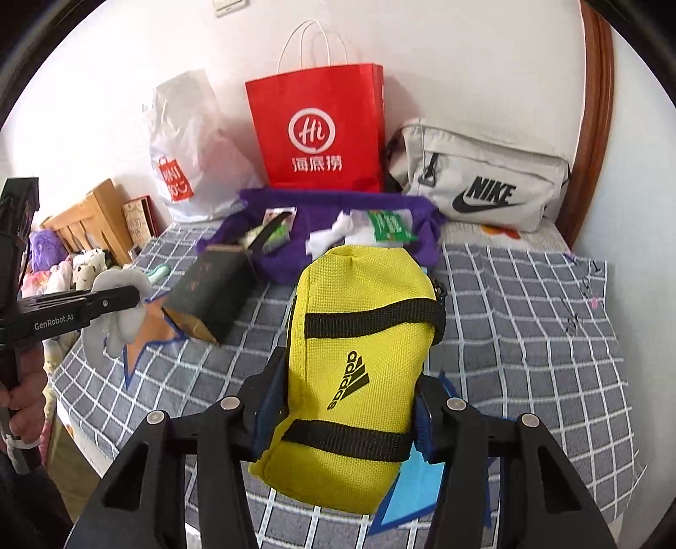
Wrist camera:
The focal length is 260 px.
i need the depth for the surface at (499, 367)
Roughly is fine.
232 mm.

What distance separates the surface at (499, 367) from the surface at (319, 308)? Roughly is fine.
230 mm.

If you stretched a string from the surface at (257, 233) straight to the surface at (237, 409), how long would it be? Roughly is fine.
367 mm.

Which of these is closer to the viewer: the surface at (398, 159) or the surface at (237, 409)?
The surface at (237, 409).

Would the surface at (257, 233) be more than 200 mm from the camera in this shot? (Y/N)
Y.

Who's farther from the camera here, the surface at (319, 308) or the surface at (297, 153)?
The surface at (297, 153).

